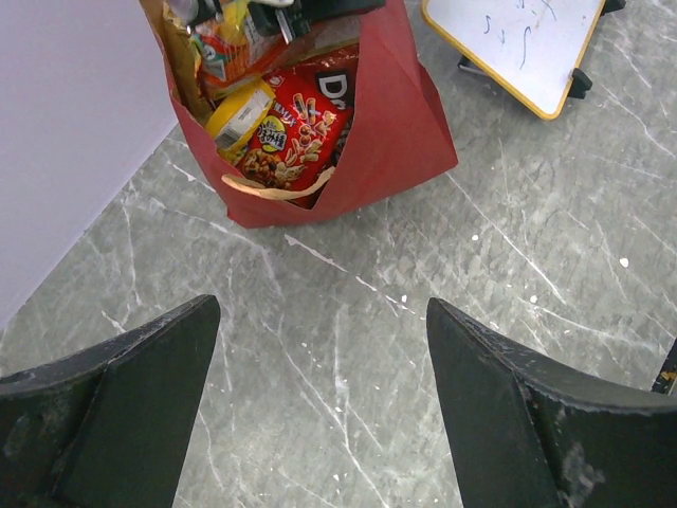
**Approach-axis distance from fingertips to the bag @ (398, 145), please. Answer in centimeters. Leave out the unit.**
23.5

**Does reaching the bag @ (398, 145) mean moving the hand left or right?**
right

